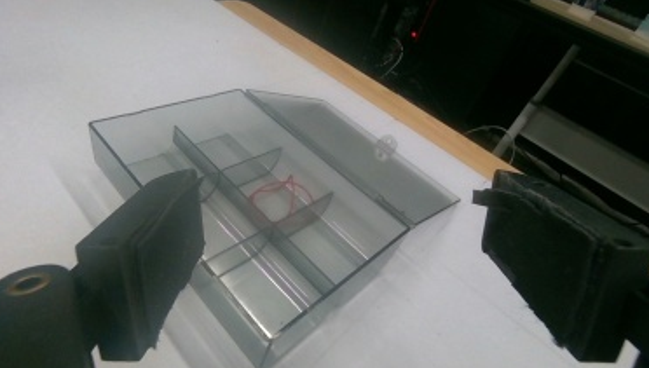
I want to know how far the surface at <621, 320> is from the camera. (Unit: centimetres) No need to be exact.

Maybe 7cm.

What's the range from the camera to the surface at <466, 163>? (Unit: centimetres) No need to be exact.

45cm, roughly.

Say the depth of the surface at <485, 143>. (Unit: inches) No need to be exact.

About 67in.

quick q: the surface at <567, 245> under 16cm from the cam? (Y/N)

Y

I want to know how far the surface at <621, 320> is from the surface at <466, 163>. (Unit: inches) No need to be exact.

I get 16in.

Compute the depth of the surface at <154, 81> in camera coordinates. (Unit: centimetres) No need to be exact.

Roughly 37cm from the viewpoint.

